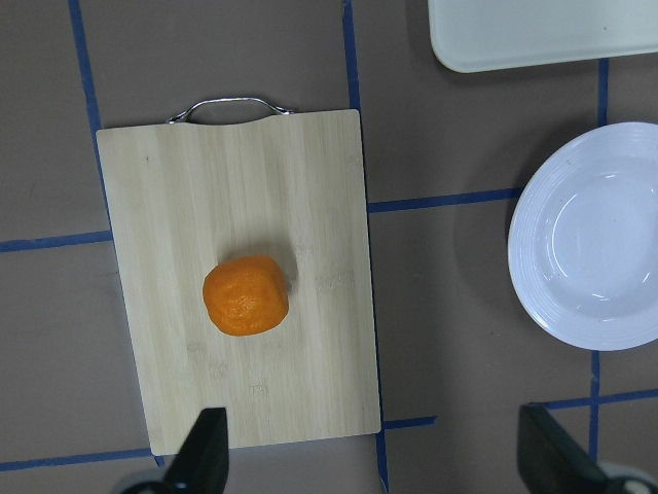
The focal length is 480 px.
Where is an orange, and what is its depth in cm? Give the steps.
Location: (245, 295)
Opposite edges: (206, 306), (285, 286)
Size in pixels = sqrt((285 - 206)**2 + (306 - 286)**2) = 81 px
Physical size ~ 7.0 cm
Depth = focal length * physical size / size in pixels = 480 * 7.0 / 81 = 41.5 cm
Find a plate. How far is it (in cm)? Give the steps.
Location: (583, 228)
Opposite edges: (582, 135), (582, 347)
Size in pixels = 347 - 135 = 212 px
Physical size ~ 20.7 cm
Depth = focal length * physical size / size in pixels = 480 * 20.7 / 212 = 46.9 cm
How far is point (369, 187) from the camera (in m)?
0.47
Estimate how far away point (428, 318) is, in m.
0.50
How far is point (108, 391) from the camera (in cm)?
49.5
